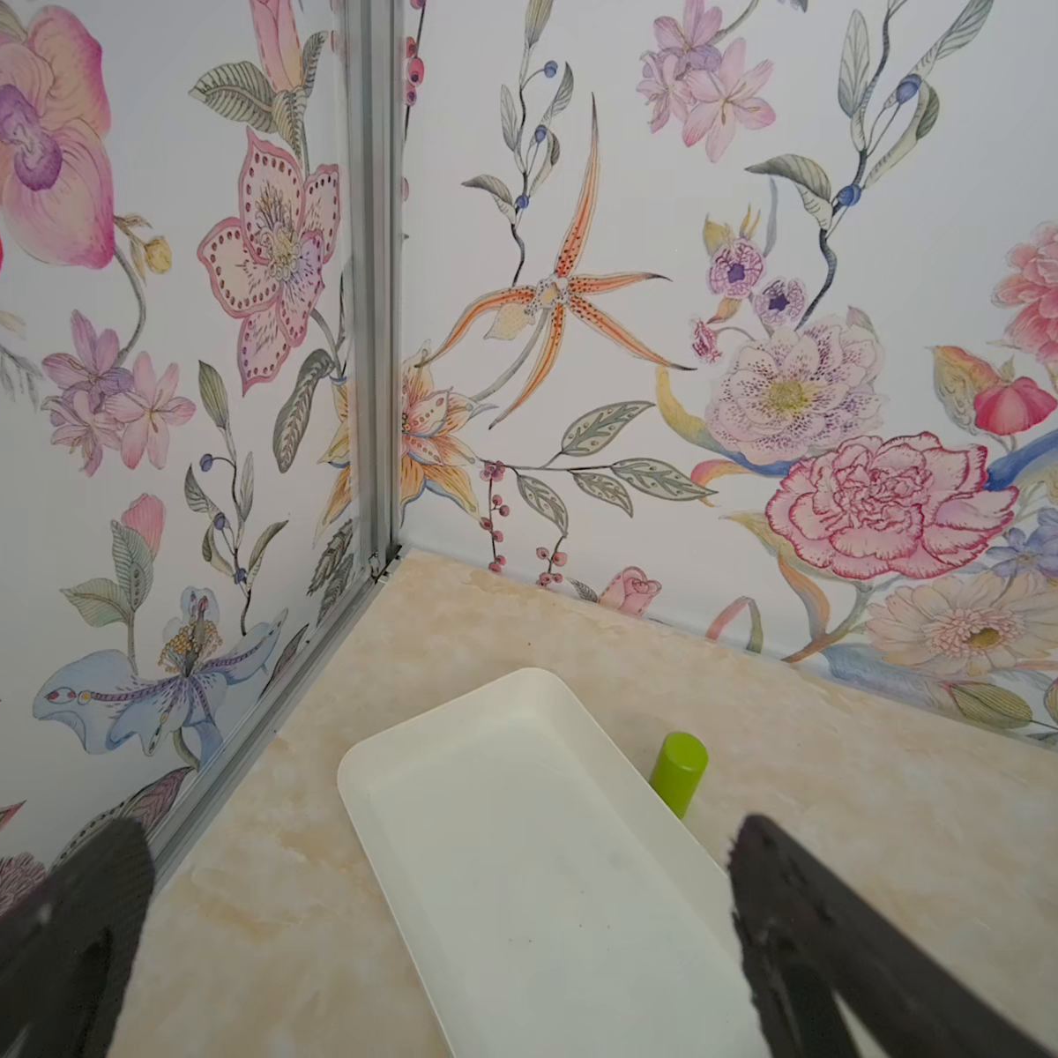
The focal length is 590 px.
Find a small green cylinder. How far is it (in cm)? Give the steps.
Pixel: (683, 755)
Edges: (664, 801), (692, 736)
Size in pixels = √((692 - 664)² + (801 - 736)²) = 71 px
Real size ≈ 4.6 cm
Depth = focal length · real size / size in pixels = 590 · 4.6 / 71 = 38.2 cm
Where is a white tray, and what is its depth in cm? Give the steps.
Pixel: (560, 901)
Edges: (413, 961), (695, 840)
Size in pixels = √((695 - 413)² + (961 - 840)²) = 307 px
Real size ≈ 18.6 cm
Depth = focal length · real size / size in pixels = 590 · 18.6 / 307 = 35.7 cm
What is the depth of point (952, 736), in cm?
49.4
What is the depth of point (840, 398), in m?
0.46
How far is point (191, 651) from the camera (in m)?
0.45
